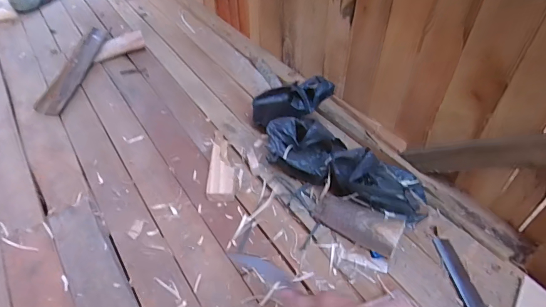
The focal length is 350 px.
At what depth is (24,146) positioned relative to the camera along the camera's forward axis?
0.90 metres

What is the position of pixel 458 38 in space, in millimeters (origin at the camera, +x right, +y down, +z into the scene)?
(336, -208, 629)

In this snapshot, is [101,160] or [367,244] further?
[101,160]

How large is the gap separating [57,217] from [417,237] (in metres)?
0.77

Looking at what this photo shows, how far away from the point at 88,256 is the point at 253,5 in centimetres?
86.7

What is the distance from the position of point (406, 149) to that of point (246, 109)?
0.45 metres

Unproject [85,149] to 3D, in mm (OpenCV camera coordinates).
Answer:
(-481, -10, 892)

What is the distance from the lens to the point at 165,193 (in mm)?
801

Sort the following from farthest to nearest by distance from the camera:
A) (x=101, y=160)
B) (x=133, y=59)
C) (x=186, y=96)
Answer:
(x=133, y=59), (x=186, y=96), (x=101, y=160)

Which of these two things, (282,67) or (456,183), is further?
(282,67)

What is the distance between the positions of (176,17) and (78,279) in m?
1.07

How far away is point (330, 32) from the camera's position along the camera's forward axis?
0.87 meters

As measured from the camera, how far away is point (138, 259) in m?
0.69

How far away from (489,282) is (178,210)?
24.98 inches

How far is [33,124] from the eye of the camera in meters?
0.96

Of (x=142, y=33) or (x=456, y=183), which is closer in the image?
(x=456, y=183)

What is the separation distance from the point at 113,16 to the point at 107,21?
0.06m

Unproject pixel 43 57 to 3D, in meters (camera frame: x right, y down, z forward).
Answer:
(-0.789, -0.328, 1.195)

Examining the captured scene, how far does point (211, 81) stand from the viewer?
1.11 m

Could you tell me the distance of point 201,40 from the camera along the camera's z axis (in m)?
1.27

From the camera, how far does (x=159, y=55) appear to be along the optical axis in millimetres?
1195

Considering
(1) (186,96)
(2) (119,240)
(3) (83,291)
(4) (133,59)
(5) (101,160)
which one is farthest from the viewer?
(4) (133,59)

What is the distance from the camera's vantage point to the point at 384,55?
787 millimetres
